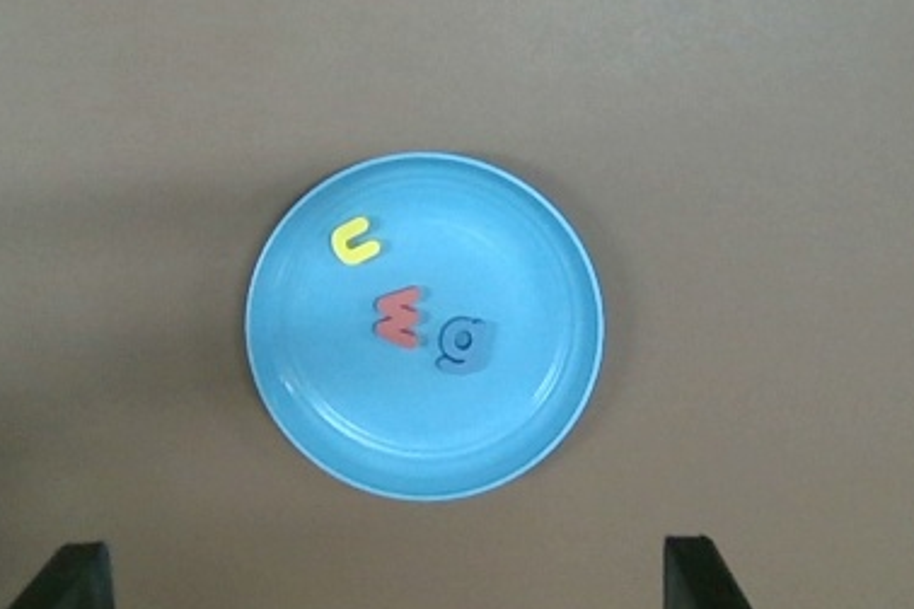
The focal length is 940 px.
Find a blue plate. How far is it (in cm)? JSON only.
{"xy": [424, 327], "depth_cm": 53.5}
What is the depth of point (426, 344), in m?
0.536
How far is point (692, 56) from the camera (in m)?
0.514
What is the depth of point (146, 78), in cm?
52.3
